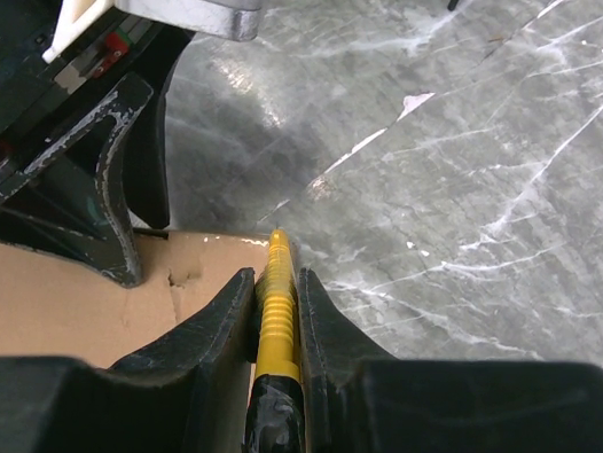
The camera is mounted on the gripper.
### Range to the yellow cutter at (277, 319)?
11.5 cm

### How far is pixel (108, 7) from where the picture was taken?
12.5 cm

### Does pixel (28, 54) appear deeper in the image than pixel (89, 227)? True or false?
False

### does pixel (234, 244) sit further than 60 cm away from the lens
True or false?
False

### Please compute the straight-line distance between pixel (108, 7) and the yellow cutter at (277, 319).
9.9 cm

### Compute the depth of pixel (540, 158) in camera coordinates.
28.4 cm

### What's the depth of pixel (260, 352) in this frame?
10.2 cm

